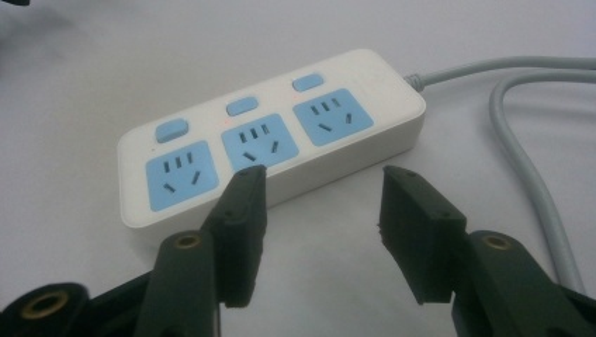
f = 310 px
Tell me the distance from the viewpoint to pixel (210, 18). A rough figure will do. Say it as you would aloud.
thirty centimetres
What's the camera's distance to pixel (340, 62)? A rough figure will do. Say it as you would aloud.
nineteen centimetres
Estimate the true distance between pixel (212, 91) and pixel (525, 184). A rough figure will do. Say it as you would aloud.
twenty-one centimetres
